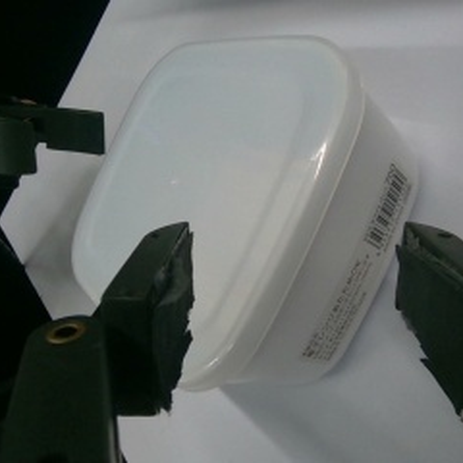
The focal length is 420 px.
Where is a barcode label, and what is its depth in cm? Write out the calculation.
Location: (394, 191)
Edges: (375, 246), (401, 173)
Span in the image = sqrt((401 - 375)**2 + (246 - 173)**2) = 77 px
Actual span ~ 2.7 cm
Depth = focal length * actual span / span in the image = 420 * 2.7 / 77 = 14.7 cm
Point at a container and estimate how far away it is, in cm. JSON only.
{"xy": [259, 153], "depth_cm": 12.3}
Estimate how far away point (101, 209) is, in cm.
18.3
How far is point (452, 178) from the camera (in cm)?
15.1
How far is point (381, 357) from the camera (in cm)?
14.9
